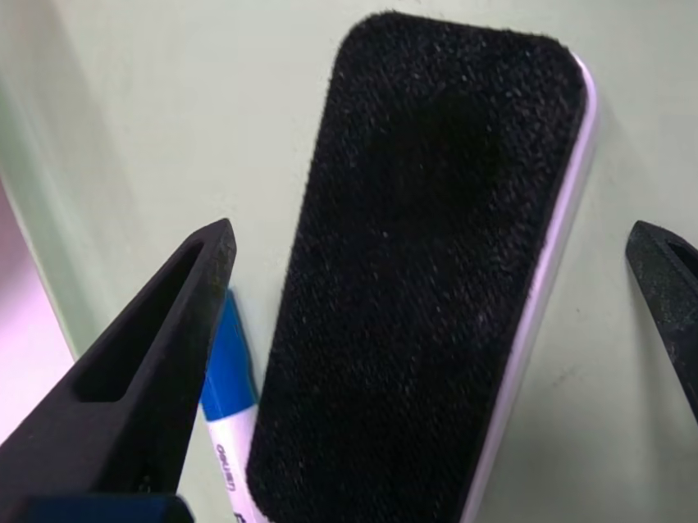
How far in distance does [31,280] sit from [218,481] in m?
0.109

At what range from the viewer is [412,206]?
10.8 cm

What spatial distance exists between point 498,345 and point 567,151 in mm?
40

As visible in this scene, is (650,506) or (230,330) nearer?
(650,506)

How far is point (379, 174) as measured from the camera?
0.110 m

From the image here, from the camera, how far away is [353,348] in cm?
11.6

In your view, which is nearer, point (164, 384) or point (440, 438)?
point (164, 384)

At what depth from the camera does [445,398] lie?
10.8cm

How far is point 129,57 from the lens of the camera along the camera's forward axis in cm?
17.9

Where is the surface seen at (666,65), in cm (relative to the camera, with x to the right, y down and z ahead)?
(7.1, -4.4, 11.2)

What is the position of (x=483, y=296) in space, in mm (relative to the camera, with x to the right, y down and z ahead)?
(27, 7, 103)

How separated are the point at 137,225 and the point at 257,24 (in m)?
0.078

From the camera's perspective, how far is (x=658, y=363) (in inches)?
4.66

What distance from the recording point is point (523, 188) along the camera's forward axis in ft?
0.324

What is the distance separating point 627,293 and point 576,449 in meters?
0.042

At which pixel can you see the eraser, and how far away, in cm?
[420,277], 10.8 cm

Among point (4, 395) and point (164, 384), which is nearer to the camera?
point (164, 384)

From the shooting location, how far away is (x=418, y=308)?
109mm
